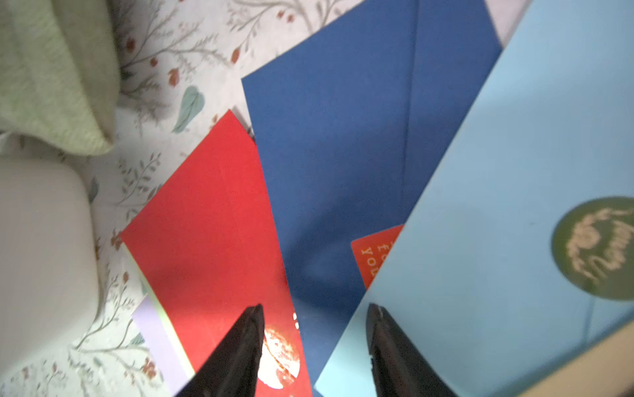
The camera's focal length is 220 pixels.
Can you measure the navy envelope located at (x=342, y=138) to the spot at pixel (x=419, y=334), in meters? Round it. 0.09 metres
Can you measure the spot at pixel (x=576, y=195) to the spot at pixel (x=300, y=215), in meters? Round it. 0.10 metres
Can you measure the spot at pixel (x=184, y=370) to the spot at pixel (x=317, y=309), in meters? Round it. 0.11 metres
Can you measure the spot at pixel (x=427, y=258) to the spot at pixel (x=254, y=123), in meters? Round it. 0.10 metres
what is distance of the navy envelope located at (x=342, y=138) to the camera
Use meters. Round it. 0.10 metres
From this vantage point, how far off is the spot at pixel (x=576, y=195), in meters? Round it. 0.07 metres
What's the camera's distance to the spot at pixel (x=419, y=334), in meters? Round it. 0.09 metres
